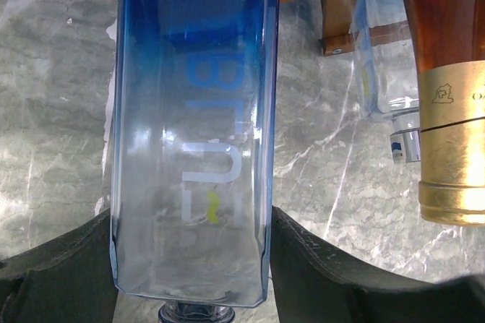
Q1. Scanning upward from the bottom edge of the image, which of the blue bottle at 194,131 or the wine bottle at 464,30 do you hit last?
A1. the wine bottle

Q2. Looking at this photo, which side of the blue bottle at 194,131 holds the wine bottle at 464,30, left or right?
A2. right

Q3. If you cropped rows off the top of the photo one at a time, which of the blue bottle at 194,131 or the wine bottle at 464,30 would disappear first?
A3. the wine bottle

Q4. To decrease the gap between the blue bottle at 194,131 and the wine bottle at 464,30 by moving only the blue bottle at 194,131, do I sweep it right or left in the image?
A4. right

